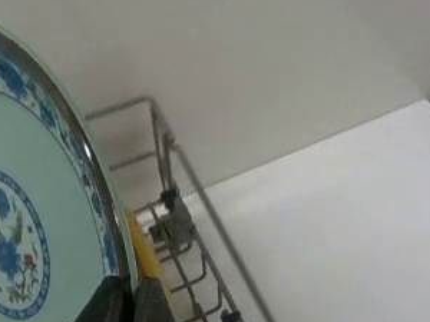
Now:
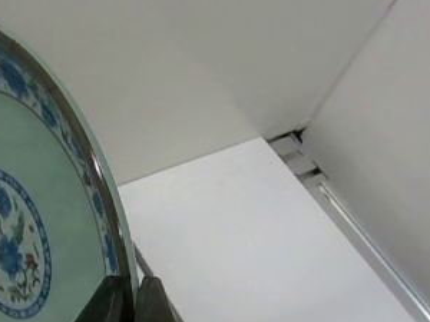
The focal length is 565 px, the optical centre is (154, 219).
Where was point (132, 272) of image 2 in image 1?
on the gripper
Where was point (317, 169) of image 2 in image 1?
out of view
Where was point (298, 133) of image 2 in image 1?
out of view
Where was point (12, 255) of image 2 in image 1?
moved
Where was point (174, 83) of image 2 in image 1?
[296, 65]
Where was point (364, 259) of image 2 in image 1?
out of view
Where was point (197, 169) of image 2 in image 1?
[347, 142]
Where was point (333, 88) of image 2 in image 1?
out of view
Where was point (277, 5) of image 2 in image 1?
out of view
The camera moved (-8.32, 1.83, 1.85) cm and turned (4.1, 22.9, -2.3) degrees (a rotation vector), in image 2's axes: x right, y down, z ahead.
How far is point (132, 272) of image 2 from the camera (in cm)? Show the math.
Match in image 1: it moves with the camera, so can't triangulate
Estimated depth ≈ 14.2 cm
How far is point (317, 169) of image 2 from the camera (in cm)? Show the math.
Match in image 1: out of view, so can't triangulate
Estimated depth ≈ 64.9 cm
